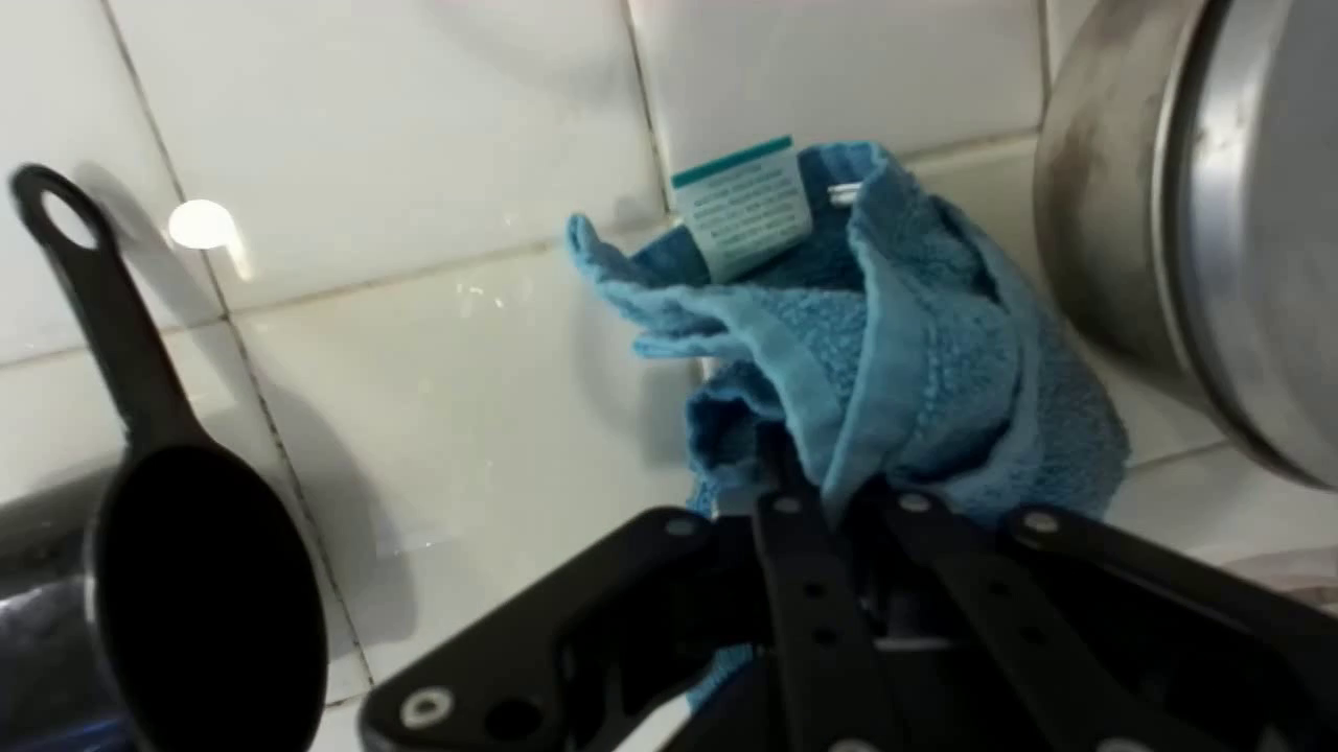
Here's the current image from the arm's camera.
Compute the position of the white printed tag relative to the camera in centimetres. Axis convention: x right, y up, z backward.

(1.5, 4.3, -18.0)

